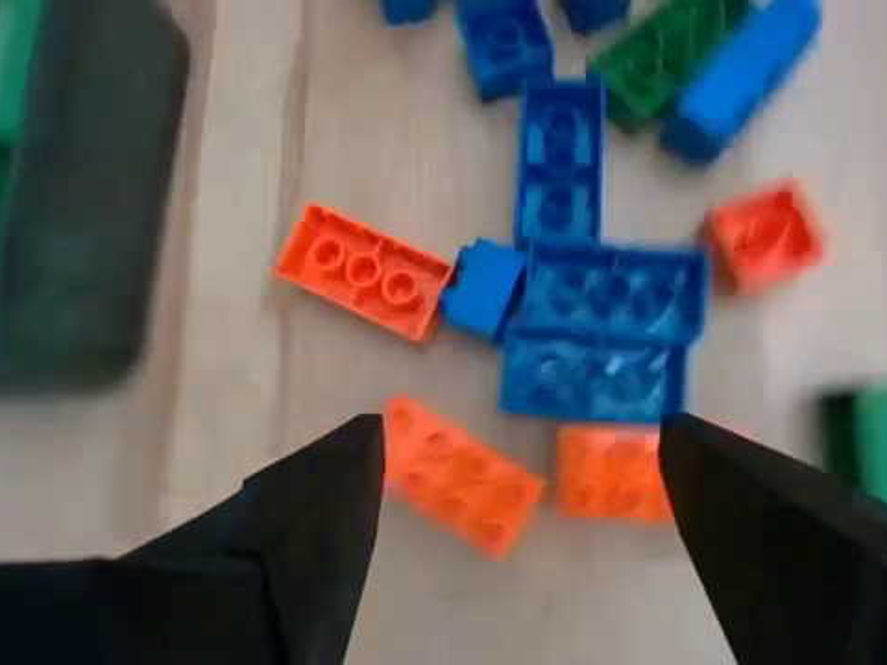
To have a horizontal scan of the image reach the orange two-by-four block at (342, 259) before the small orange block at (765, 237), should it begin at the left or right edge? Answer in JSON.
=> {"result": "left"}
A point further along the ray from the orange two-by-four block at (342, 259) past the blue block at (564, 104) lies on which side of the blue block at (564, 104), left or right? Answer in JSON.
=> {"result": "right"}
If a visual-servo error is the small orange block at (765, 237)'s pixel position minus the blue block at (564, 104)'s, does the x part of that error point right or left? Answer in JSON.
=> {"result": "right"}
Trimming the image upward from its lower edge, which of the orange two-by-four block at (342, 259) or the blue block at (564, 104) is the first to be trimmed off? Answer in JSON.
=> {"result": "the orange two-by-four block"}
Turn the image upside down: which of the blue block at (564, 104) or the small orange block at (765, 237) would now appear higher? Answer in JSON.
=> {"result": "the small orange block"}
